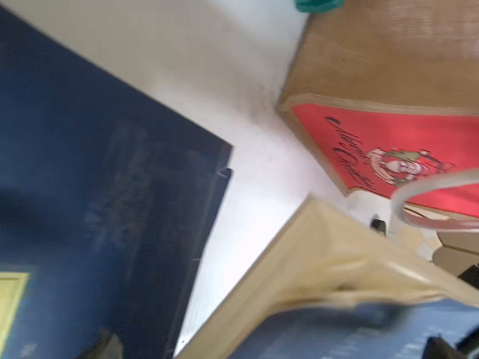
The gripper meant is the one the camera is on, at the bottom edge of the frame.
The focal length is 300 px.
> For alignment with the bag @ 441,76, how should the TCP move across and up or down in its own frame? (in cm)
right: 15 cm, up: 4 cm
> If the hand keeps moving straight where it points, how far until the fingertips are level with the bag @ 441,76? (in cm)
roughly 22 cm
